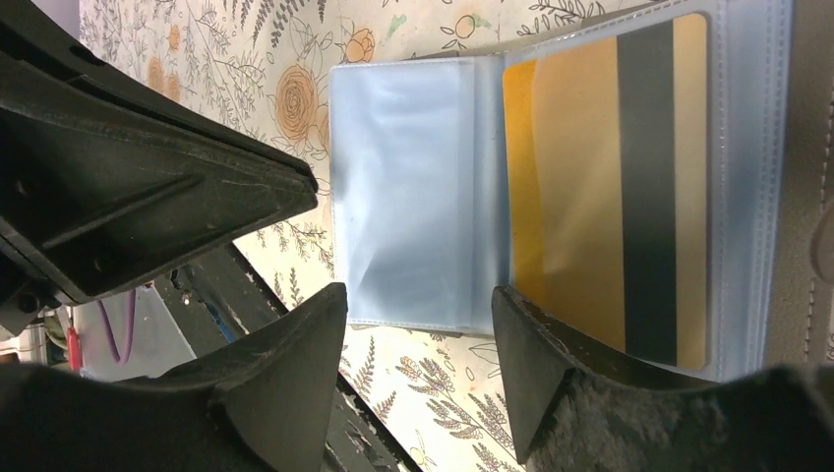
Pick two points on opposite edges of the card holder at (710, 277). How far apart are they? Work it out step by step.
True size ≈ 13.4 cm
Opposite edges: (333, 161), (778, 191)
Size in the image = √((778 - 333)² + (191 - 161)²) = 446 px
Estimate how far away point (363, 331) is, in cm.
21.2
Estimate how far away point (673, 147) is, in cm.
10.3
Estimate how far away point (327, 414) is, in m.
0.121
